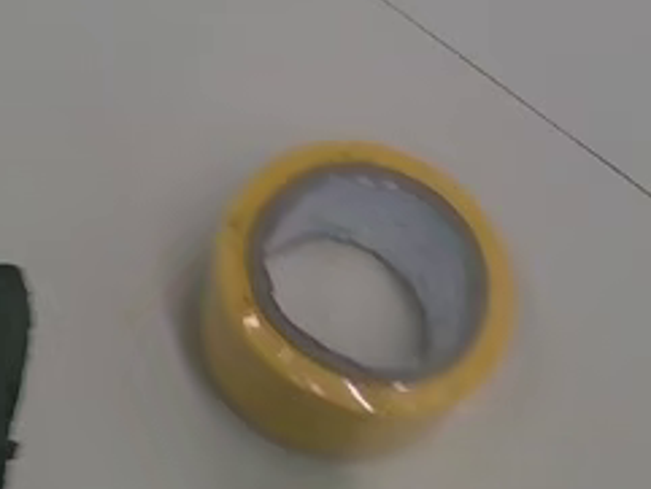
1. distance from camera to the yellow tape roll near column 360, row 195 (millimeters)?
I'd estimate 166mm.
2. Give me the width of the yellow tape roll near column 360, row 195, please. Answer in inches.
I'd say 1.9in.
